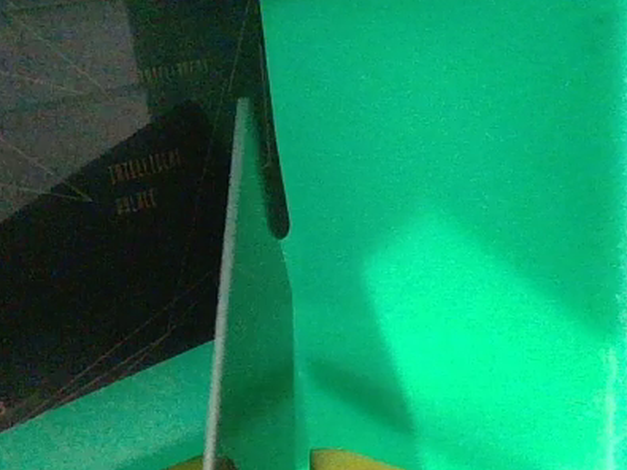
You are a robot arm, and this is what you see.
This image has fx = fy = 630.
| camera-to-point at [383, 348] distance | 12.7 centimeters |
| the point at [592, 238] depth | 8.9 centimeters |
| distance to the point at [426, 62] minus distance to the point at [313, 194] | -3.0 centimeters |
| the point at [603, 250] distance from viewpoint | 8.8 centimeters |
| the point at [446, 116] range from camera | 10.1 centimeters |
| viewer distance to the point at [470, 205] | 10.2 centimeters |
